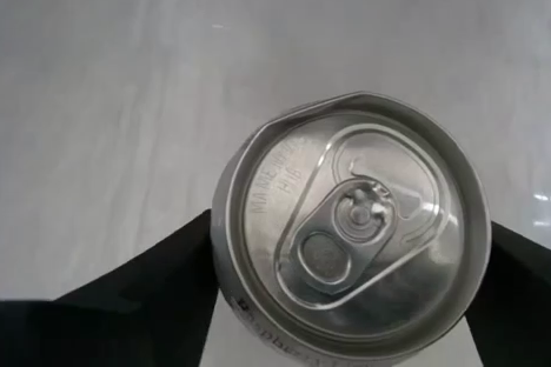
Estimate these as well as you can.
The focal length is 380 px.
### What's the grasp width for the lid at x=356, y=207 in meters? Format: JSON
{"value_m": 0.052}

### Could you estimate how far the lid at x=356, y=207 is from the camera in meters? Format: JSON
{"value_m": 0.081}

